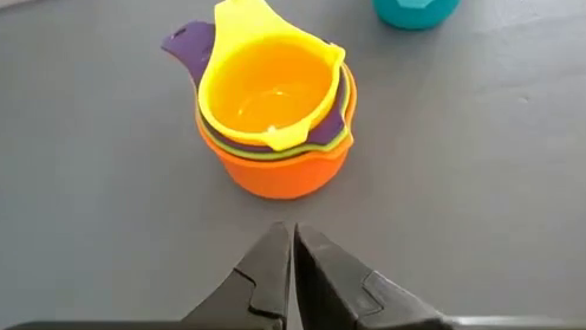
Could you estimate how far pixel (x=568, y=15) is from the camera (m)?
0.277
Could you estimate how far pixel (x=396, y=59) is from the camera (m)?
0.275
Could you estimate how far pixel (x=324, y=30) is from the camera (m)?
0.300
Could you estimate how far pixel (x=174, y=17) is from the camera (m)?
0.334
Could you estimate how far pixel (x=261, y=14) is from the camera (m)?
0.224
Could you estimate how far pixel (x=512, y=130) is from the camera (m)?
0.236
